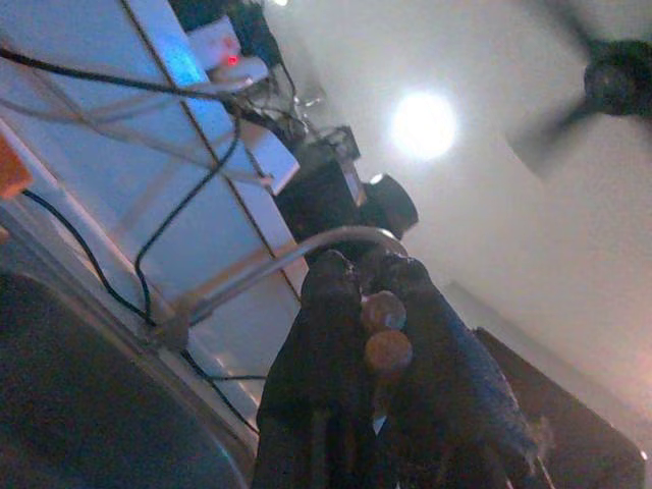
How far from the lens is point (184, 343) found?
18.76 inches

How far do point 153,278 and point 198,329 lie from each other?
0.119 meters

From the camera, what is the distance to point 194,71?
0.430 meters

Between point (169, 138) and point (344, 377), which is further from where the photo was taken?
point (169, 138)

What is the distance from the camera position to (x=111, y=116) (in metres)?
0.421

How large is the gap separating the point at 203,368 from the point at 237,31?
479mm

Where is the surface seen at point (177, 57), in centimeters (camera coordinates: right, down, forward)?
(-15.2, -19.2, 41.6)

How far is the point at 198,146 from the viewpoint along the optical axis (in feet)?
1.539

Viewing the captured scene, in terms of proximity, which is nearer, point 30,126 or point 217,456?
point 30,126

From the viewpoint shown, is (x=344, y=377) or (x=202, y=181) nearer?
(x=344, y=377)

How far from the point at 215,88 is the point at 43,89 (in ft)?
0.521

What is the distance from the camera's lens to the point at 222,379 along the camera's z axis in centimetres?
66.6

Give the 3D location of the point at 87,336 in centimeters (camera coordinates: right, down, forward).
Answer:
(-25.1, 9.3, 43.2)

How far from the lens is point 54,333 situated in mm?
410

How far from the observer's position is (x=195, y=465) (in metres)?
0.547

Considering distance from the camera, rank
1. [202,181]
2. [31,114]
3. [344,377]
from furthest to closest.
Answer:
[202,181] → [31,114] → [344,377]

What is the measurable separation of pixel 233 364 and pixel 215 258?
207 millimetres

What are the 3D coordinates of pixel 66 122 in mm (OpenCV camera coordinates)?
(-260, -124, 411)

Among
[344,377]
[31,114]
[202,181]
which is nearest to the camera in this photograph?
[344,377]

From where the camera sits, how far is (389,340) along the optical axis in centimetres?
6.9

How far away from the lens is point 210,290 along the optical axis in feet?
1.879

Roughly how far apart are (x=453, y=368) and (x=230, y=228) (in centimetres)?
50.0

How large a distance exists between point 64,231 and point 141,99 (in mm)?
169
